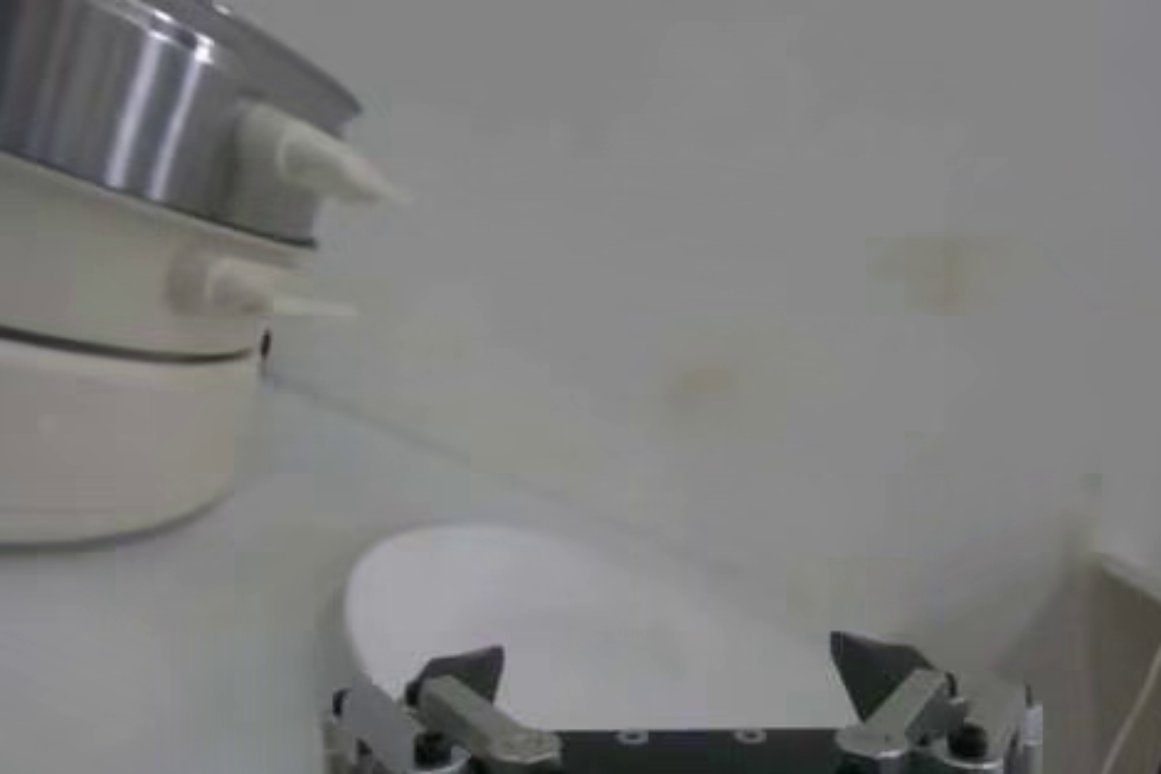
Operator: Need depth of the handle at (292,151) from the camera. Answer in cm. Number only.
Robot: 31.4
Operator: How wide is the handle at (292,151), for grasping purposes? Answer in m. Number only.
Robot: 0.025
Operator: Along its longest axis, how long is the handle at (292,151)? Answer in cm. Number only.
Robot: 7.3
